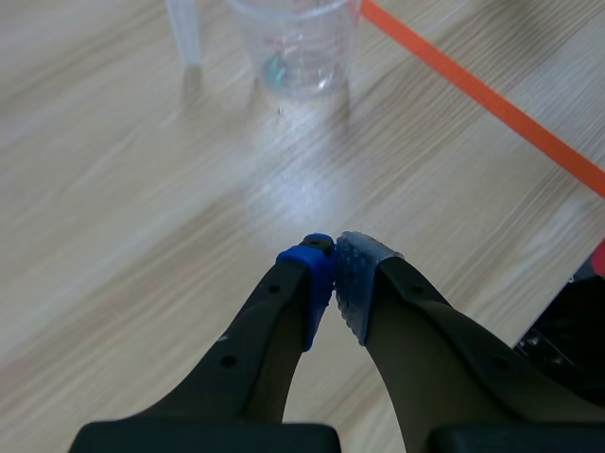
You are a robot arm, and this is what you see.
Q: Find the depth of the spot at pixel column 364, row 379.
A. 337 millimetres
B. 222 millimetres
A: B
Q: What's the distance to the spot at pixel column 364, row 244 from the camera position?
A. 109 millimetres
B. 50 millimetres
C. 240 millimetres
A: A
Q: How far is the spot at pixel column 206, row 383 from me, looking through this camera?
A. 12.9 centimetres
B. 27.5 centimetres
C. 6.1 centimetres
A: C
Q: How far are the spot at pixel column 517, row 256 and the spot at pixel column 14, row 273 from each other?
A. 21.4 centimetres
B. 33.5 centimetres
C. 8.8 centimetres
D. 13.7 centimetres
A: B
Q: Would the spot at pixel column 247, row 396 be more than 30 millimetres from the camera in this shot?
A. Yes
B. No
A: A
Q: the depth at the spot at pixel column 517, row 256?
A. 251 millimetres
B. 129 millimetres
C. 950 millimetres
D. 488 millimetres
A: A
